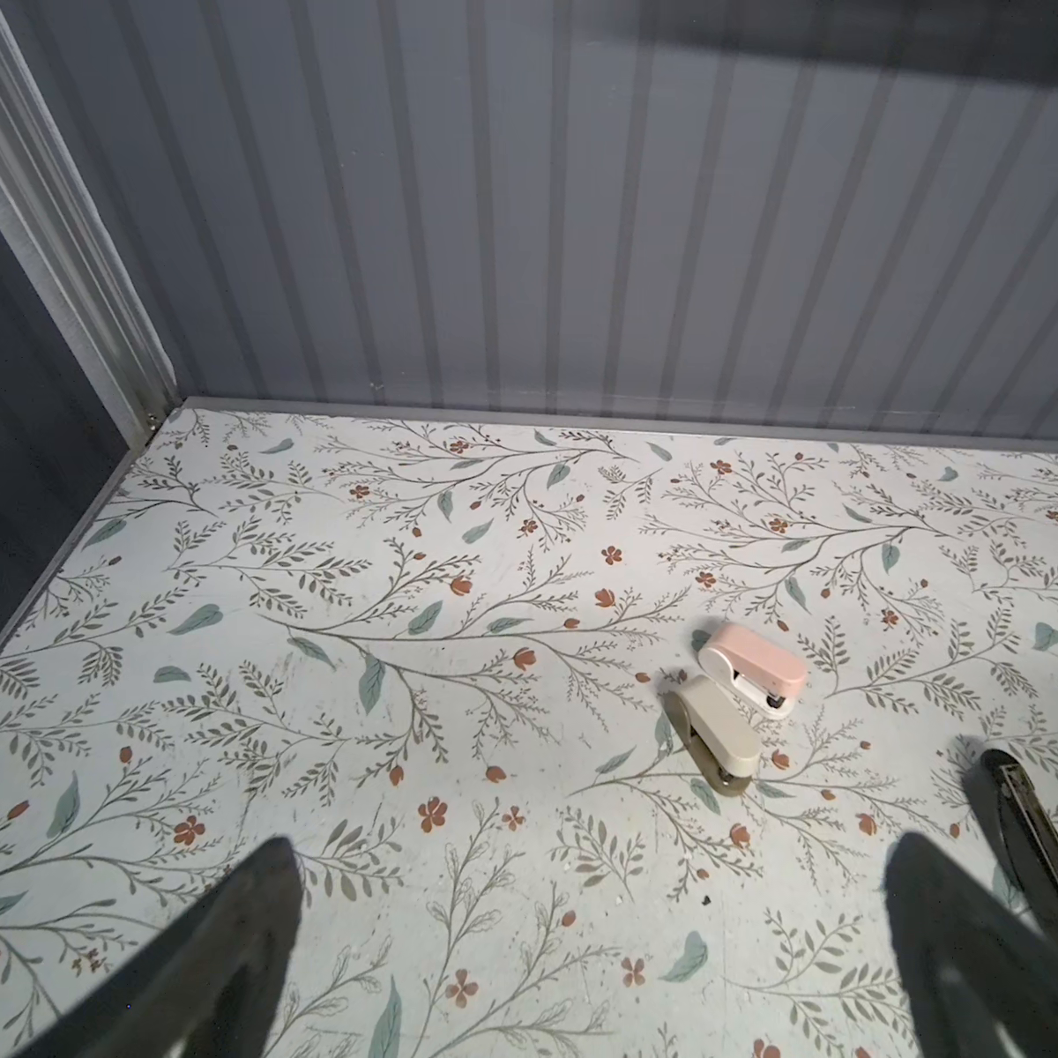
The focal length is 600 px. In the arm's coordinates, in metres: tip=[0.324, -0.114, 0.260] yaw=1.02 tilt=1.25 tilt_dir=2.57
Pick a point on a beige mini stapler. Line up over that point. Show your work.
Beige mini stapler: at (715, 733)
Spot straight below the gripper: below the picture
Offset right in the picture ≈ 0.087 m
Offset up in the picture ≈ 0.130 m
Picture right, in the arm's axes = (cos(yaw), sin(yaw)) = (cos(1.02), sin(1.02)) = (0.523, 0.852)
Picture up, in the arm's axes = (-sin(yaw), cos(yaw)) = (-0.852, 0.523)
Move = offset right · picture right + offset up · picture up = 0.087 · (0.523, 0.852) + 0.130 · (-0.852, 0.523) = (-0.065, 0.142) m
New position = tip + move = (0.324, -0.114) + (-0.065, 0.142) = (0.259, 0.028) m
Length of the move = √((-0.065)² + 0.142²) = 0.156 m
Lined up before the move (within 0.02 m)? 0.156 ≥ 0.02, so no
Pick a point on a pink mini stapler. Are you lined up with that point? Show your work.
Pink mini stapler: at (753, 664)
Spot straight below the gripper: below the picture
Offset right in the picture ≈ 0.119 m
Offset up in the picture ≈ 0.175 m
Picture right, in the arm's axes = (cos(yaw), sin(yaw)) = (cos(1.02), sin(1.02)) = (0.523, 0.852)
Picture up, in the arm's axes = (-sin(yaw), cos(yaw)) = (-0.852, 0.523)
Move = offset right · picture right + offset up · picture up = 0.119 · (0.523, 0.852) + 0.175 · (-0.852, 0.523) = (-0.087, 0.193) m
New position = tip + move = (0.324, -0.114) + (-0.087, 0.193) = (0.237, 0.079) m
Length of the move = √((-0.087)² + 0.193²) = 0.212 m
Lined up (within 0.02 m)? 0.212 ≥ 0.02, so no
